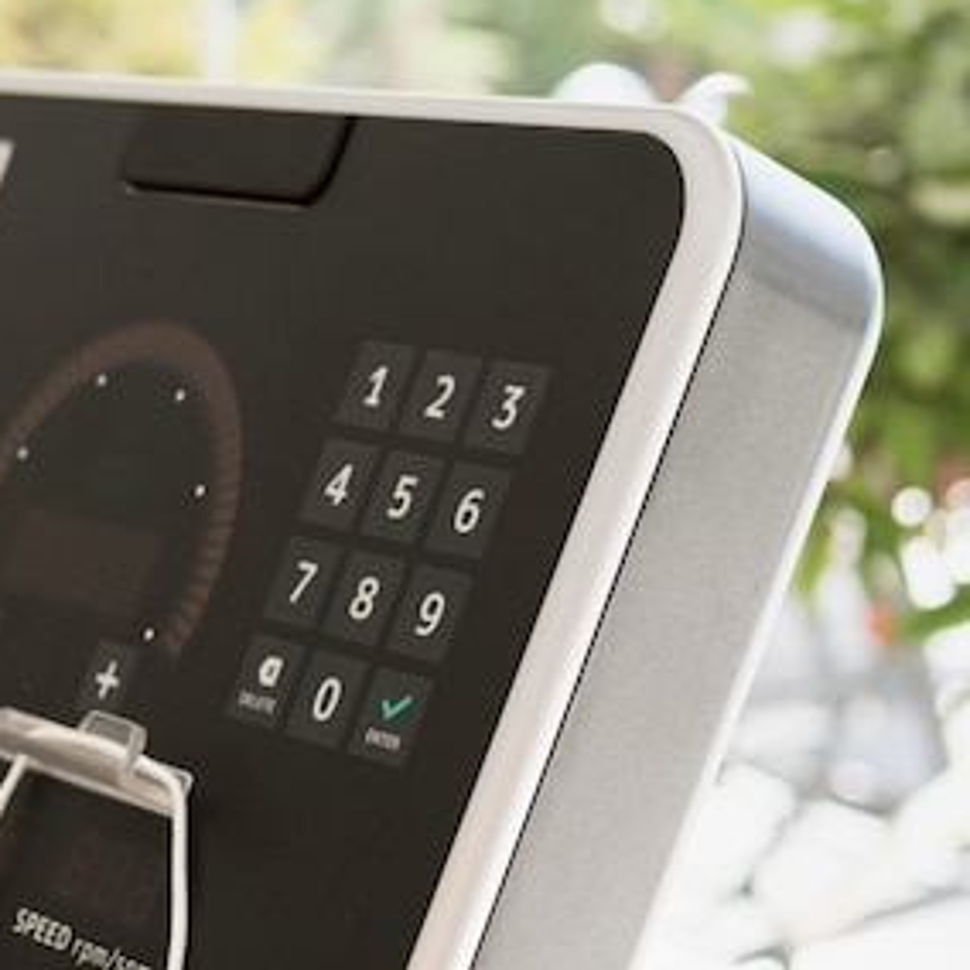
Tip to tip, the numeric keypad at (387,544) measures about 8.8 centimetres.
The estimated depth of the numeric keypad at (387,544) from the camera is 82.5 centimetres.
